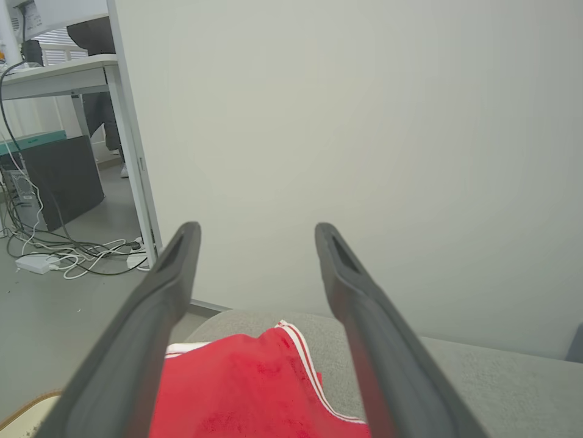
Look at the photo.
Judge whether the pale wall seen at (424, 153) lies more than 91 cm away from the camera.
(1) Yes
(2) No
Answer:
(2) No
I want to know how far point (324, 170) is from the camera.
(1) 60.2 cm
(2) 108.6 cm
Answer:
(1) 60.2 cm
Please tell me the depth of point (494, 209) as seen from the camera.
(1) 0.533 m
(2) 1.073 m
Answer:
(1) 0.533 m
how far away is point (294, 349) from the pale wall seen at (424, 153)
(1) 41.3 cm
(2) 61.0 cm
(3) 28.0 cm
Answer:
(1) 41.3 cm
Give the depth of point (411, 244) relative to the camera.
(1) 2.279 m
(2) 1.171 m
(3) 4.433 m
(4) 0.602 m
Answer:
(4) 0.602 m
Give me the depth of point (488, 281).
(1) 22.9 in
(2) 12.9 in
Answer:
(1) 22.9 in
